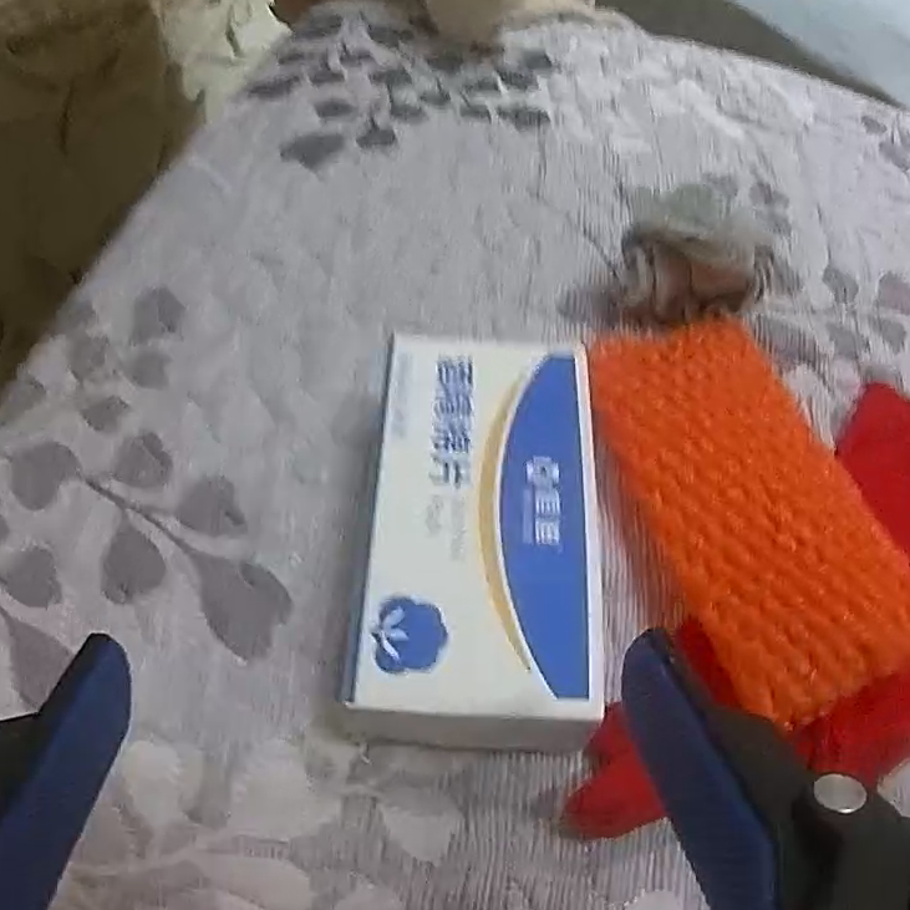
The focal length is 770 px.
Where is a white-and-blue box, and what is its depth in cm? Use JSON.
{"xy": [476, 645], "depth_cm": 15.9}
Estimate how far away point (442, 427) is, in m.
0.192
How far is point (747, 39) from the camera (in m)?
0.624
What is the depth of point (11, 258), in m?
1.022
